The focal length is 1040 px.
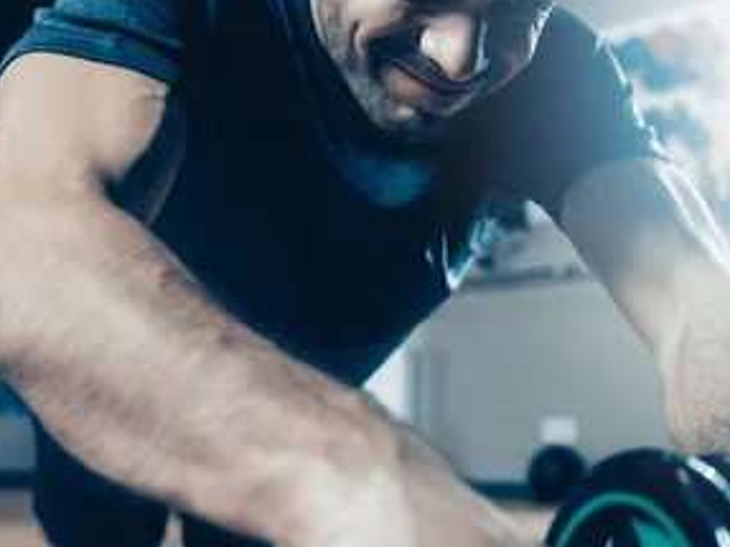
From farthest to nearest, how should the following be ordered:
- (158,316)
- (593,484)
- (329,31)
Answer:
(329,31) → (158,316) → (593,484)

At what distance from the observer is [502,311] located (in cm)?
336

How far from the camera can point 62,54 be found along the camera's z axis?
81 cm

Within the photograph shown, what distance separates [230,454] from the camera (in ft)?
1.58

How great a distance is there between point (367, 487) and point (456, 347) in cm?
306

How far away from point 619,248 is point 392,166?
0.85 feet

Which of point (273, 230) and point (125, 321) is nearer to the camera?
point (125, 321)

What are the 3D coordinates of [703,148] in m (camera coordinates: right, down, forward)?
(0.99, -0.37, 2.97)

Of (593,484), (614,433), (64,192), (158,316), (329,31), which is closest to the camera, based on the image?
(593,484)

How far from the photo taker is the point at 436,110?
101cm

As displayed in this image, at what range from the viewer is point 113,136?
2.51 feet

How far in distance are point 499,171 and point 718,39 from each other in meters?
2.07

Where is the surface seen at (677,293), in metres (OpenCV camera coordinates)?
(0.32, 0.02, 1.02)

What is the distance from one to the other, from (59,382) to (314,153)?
0.57 metres

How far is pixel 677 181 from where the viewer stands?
3.80 ft

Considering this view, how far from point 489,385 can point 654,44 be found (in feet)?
3.92

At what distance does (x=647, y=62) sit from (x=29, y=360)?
2839 mm

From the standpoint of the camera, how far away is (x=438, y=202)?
1.18m

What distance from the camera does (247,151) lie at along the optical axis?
1.10 m

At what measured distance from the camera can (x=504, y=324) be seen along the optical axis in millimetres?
3349

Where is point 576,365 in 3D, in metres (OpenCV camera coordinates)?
(0.65, 0.28, 3.14)

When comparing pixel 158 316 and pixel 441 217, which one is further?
pixel 441 217

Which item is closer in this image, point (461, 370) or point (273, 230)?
point (273, 230)
